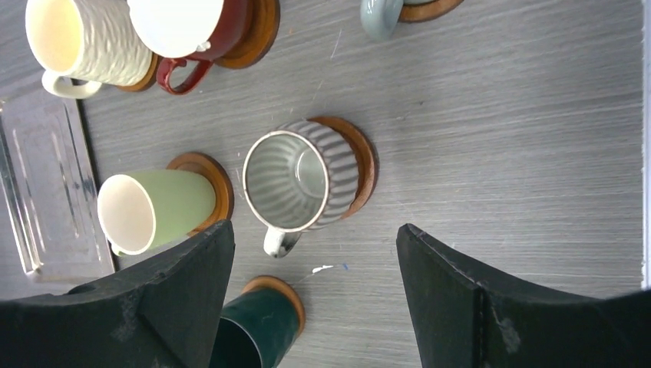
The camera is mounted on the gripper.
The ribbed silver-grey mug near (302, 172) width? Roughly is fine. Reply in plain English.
I'd put it at 10 centimetres.

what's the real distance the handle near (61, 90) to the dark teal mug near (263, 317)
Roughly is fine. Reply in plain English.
My estimate is 36 centimetres.

